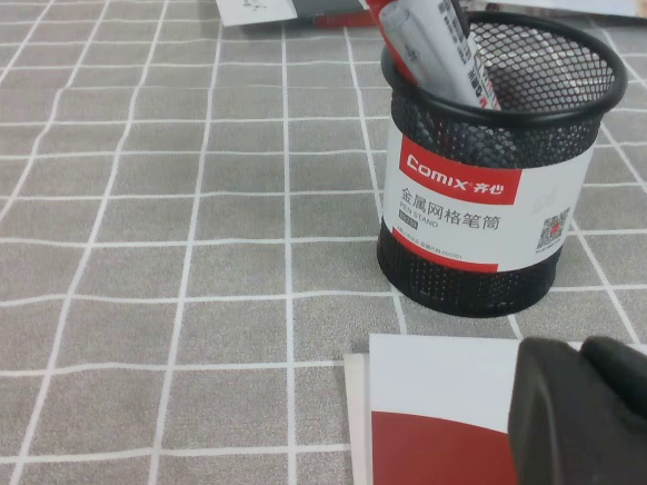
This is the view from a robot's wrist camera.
Input: Measure the straight-line distance from the spot at pixel (274, 266) to the spot at pixel (42, 102).
A) 35.4 centimeters
B) 22.9 centimeters
Output: B
Input: Measure the straight-line distance from the spot at pixel (560, 11) to the spot at pixel (453, 251).
A) 33.3 centimeters
B) 16.0 centimeters
C) 143.8 centimeters
D) 69.1 centimeters
Output: A
Input: Measure the straight-line distance from the spot at pixel (496, 0) to the spot at pixel (37, 367).
A) 85.9 centimeters
B) 60.5 centimeters
C) 30.0 centimeters
D) 42.6 centimeters
Output: D
Input: Of the spot at pixel (37, 367) and the spot at pixel (274, 266), which lies nearer to the camera?
A) the spot at pixel (274, 266)
B) the spot at pixel (37, 367)
Output: B
Input: what is distance of the spot at pixel (42, 102) to the camera
A) 45.0 centimeters
B) 81.8 centimeters
Output: A
Input: Determine whether the spot at pixel (496, 0) is positioned farther from the camera than the spot at pixel (453, 251).
A) Yes
B) No
Output: A
Input: Find the distance between the spot at pixel (252, 56) and the camera.
A) 120.1 centimeters
B) 186.4 centimeters
C) 77.4 centimeters
D) 49.9 centimeters
Output: D
Input: I want to know how far the spot at pixel (560, 11) is from the camera.
A) 52.6 centimeters
B) 108.7 centimeters
Output: A
